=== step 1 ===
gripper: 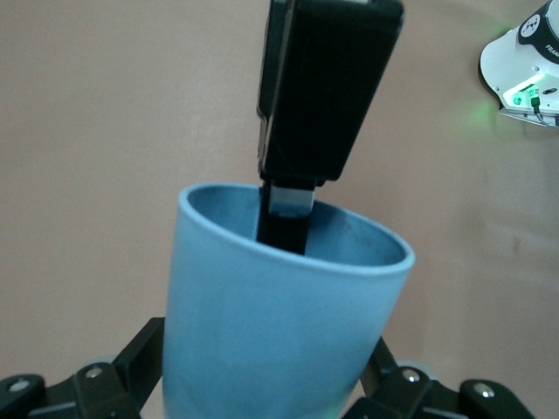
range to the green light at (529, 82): 66.3cm
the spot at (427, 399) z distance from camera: 9.8cm
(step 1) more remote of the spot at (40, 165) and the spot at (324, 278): the spot at (40, 165)
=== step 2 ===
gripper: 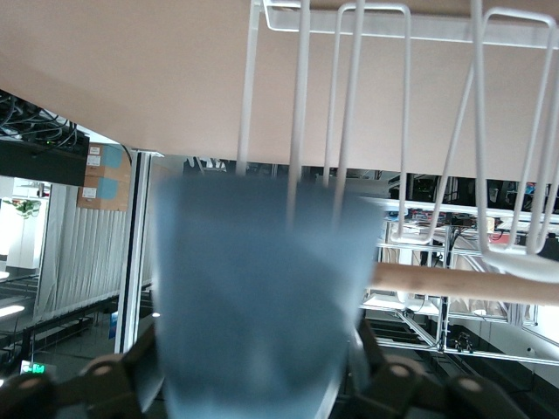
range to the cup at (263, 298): 9.9cm
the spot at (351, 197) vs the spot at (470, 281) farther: the spot at (470, 281)
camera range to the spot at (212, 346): 10.4cm
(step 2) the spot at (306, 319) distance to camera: 10.3cm
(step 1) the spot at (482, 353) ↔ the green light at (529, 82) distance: 52.9cm
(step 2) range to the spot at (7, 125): 54.8cm
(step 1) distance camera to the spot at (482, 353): 59.8cm
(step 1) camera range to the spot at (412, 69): 68.3cm
